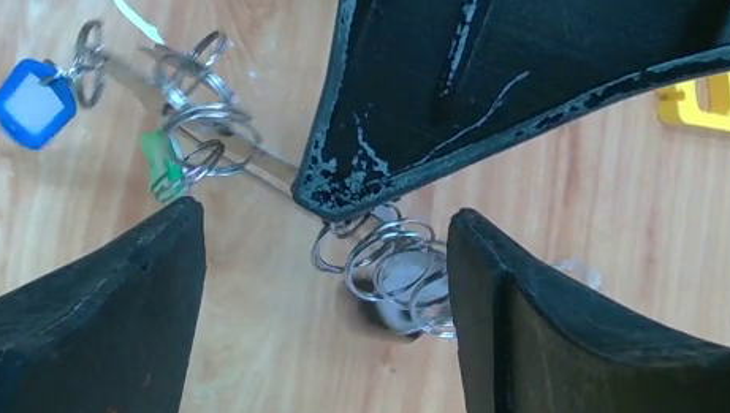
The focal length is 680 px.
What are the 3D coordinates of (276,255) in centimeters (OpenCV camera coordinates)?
(-4.1, 2.2, 31.7)

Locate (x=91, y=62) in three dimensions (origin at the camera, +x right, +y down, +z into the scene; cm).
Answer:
(-11.2, -5.9, 27.0)

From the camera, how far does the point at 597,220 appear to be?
1.354 ft

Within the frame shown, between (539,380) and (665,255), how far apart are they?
0.40 meters

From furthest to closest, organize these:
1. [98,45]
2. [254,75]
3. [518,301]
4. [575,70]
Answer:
1. [254,75]
2. [98,45]
3. [575,70]
4. [518,301]

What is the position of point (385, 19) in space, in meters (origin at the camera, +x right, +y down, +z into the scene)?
(0.004, -0.034, 0.122)

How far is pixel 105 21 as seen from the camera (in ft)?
0.89

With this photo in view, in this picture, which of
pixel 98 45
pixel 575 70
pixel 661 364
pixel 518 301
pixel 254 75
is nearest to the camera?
pixel 661 364

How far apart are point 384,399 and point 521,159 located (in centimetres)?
14.8

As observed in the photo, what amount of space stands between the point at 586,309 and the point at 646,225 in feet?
1.23

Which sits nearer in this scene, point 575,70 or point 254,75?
point 575,70

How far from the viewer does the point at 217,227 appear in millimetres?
303

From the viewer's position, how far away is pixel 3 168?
260mm

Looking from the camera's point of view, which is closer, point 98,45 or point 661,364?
point 661,364

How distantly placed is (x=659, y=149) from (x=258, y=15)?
27.4 centimetres

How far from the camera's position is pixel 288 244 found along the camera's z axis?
31.9 cm

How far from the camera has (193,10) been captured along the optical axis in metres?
0.29

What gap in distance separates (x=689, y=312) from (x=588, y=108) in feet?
1.31

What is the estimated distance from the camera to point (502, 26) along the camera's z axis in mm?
114

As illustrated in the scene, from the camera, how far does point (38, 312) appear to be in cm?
9.1

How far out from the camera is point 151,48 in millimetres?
281

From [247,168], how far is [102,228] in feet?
0.22

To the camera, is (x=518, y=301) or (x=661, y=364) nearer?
(x=661, y=364)
